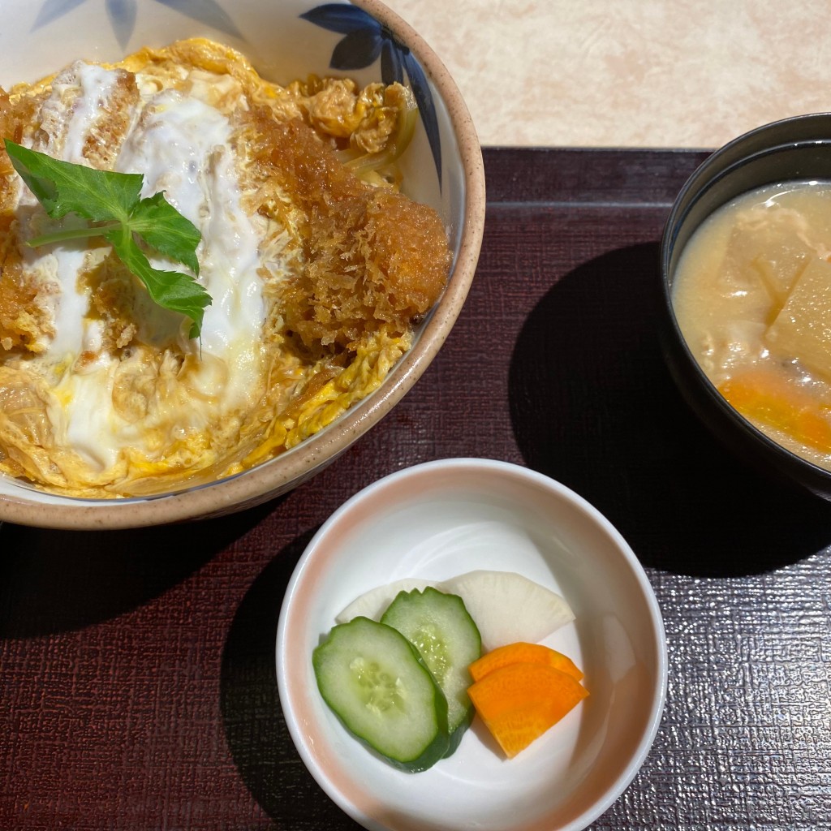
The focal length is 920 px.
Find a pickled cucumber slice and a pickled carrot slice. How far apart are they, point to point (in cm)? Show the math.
Pickled cucumber slice: pixel (441, 647), depth ≈ 22.9 cm
Pickled carrot slice: pixel (523, 702), depth ≈ 22.1 cm
Offset across the image ≈ 2.3 cm
Depth offset = 22.9 − 22.1 = 0.8 cm
Total distance = √(offset across the image² + depth offset²) = √(2.3² + 0.8²) = 2.4 cm
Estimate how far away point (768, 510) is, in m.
0.25
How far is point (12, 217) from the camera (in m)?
0.24
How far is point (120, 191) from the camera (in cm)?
22.2
